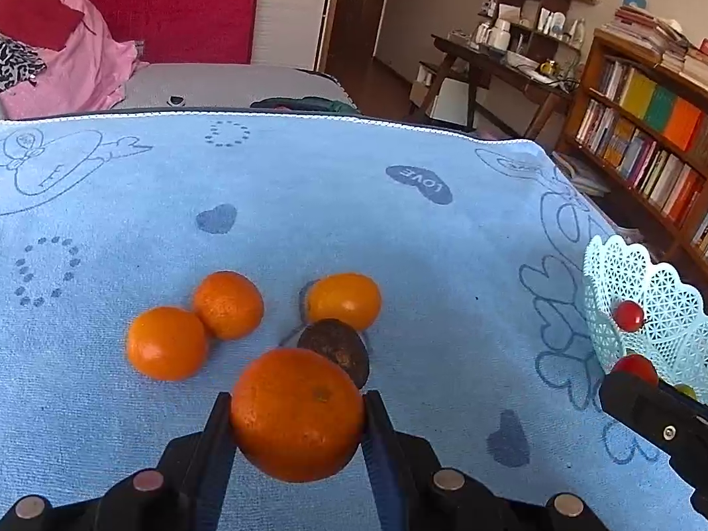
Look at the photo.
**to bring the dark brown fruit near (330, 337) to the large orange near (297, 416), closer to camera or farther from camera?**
closer

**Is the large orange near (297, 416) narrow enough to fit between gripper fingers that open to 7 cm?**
yes

